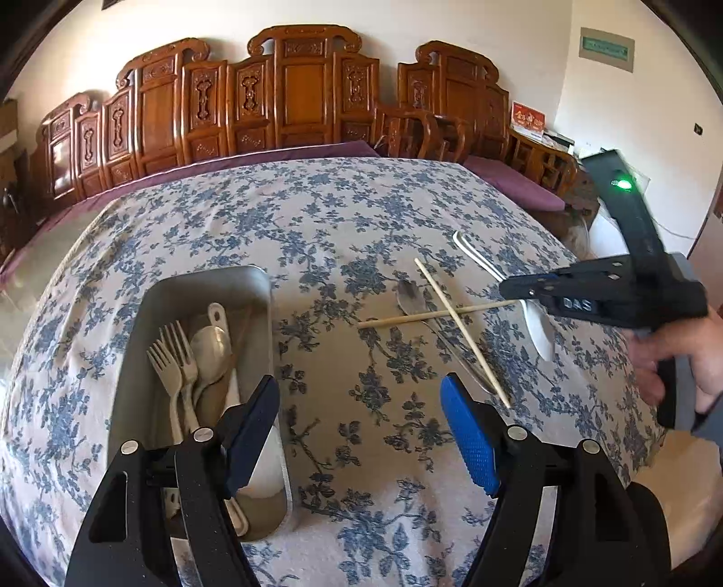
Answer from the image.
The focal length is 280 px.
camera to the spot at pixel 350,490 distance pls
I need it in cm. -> 15.9
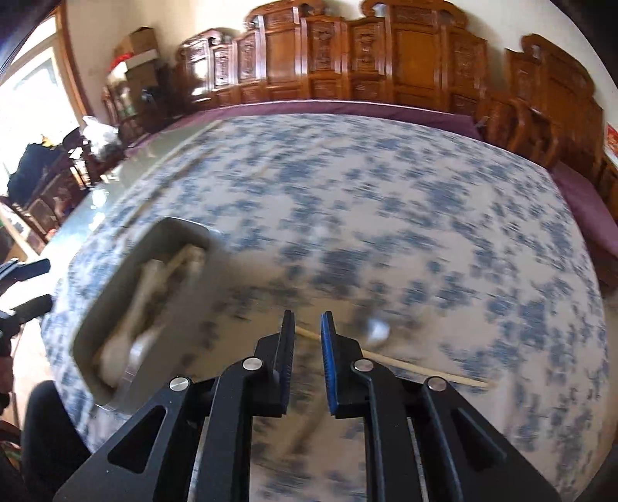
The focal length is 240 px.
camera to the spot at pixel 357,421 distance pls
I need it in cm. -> 14.8
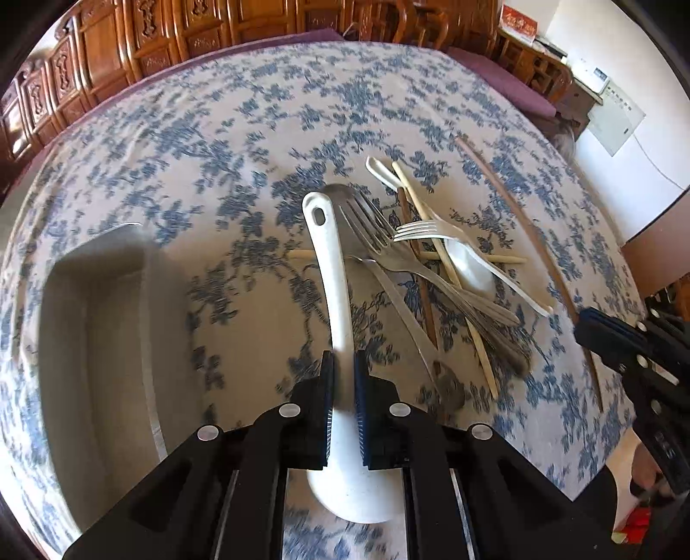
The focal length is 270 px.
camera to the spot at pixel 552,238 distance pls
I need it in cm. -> 20.9
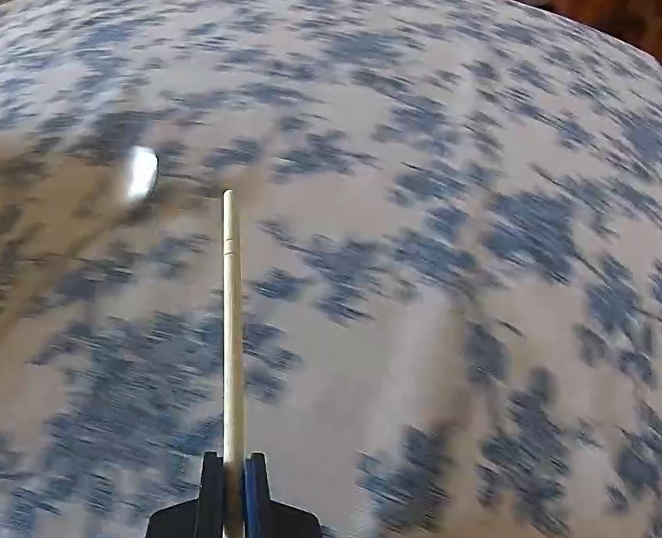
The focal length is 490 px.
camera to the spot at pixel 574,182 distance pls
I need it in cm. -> 25.1
